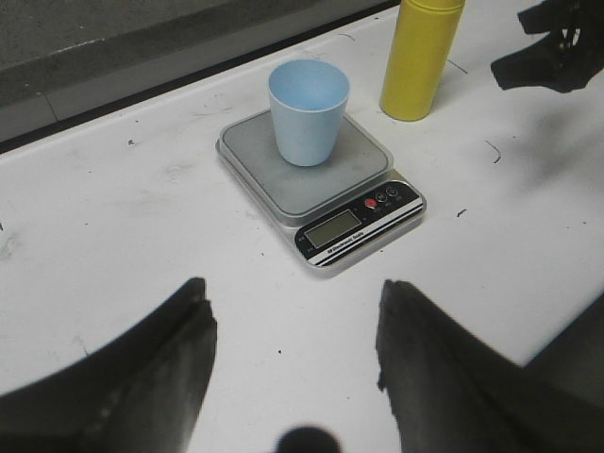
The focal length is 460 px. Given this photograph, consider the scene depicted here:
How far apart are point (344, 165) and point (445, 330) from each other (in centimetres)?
39.0

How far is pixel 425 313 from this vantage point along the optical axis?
0.10m

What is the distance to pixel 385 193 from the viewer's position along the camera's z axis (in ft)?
1.54

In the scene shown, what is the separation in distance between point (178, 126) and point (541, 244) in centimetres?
41.7

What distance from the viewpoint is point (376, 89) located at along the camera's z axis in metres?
0.61

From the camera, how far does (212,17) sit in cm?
55.2

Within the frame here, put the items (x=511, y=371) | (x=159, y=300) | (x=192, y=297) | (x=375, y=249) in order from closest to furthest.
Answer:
(x=511, y=371) → (x=192, y=297) → (x=159, y=300) → (x=375, y=249)

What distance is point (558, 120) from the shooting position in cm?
58.7

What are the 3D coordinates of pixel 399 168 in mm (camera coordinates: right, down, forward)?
(110, -42, 525)

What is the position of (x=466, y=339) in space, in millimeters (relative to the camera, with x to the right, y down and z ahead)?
(30, 25, 87)

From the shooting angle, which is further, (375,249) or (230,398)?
(375,249)

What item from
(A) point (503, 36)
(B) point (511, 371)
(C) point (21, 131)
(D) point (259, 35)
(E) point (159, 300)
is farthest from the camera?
(A) point (503, 36)

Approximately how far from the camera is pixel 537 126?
1.896 feet

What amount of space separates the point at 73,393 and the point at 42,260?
41.9 cm

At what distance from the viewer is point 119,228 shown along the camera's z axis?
0.46 meters

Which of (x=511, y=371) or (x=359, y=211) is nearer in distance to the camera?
(x=511, y=371)

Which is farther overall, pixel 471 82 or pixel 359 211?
pixel 471 82

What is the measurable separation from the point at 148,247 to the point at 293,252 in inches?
5.45

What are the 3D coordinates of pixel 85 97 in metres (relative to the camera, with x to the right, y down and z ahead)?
(-0.249, -0.124, 0.535)

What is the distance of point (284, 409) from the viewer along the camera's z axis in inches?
14.10

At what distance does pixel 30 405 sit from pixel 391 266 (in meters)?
0.40

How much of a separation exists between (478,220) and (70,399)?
1.538ft

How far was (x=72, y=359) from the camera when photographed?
37.6 centimetres
